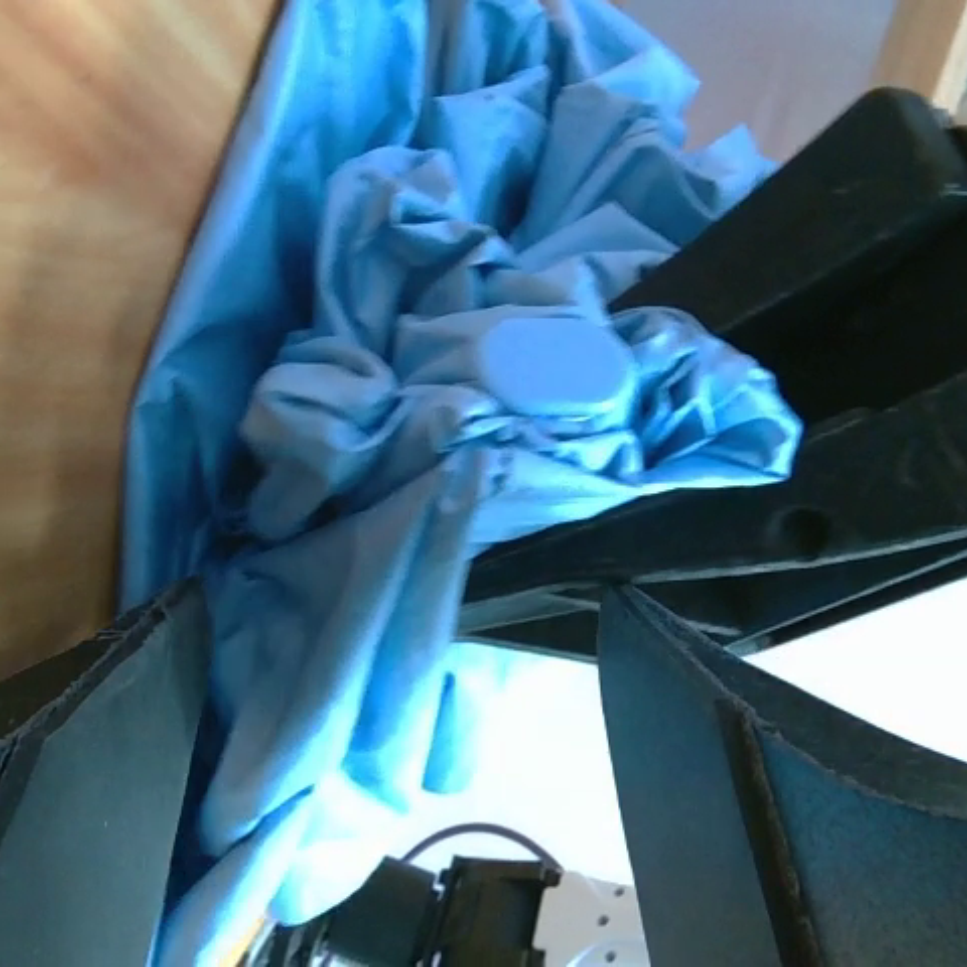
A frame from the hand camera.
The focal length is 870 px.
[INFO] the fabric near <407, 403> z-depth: 12 centimetres
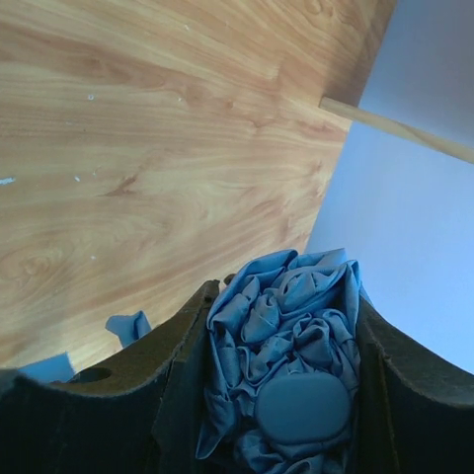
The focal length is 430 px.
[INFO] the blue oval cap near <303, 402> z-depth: 9 centimetres
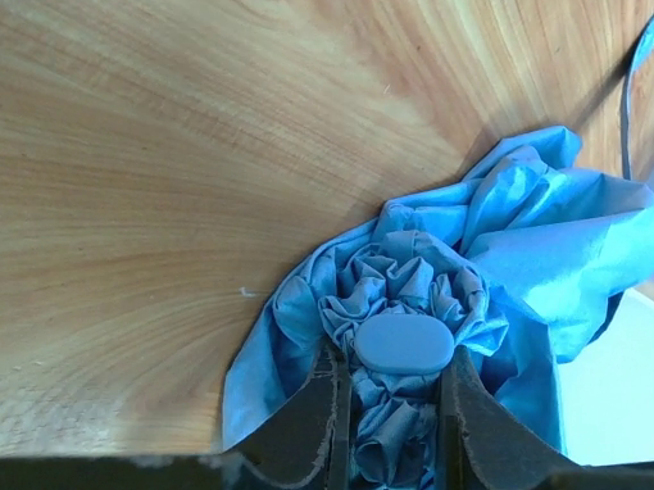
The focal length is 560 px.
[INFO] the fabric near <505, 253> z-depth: 17 centimetres
